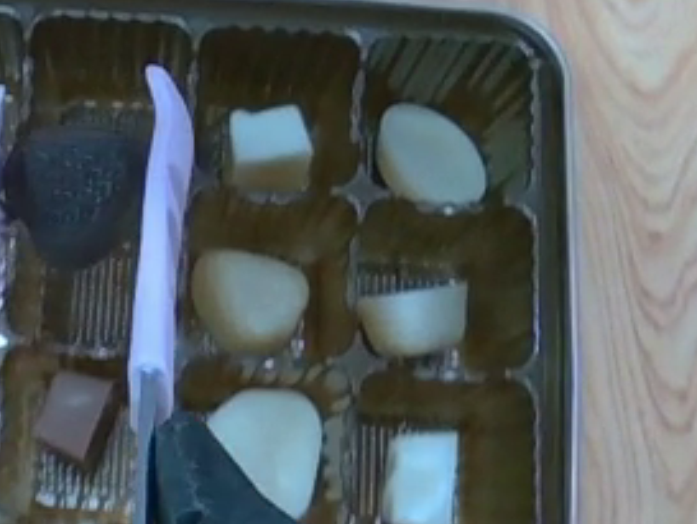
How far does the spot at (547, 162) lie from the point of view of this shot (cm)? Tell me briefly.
About 28.8 cm.
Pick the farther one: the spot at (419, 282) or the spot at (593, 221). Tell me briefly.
Farther: the spot at (593, 221)
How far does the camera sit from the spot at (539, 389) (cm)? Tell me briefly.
The camera is 27.3 cm from the spot at (539, 389).
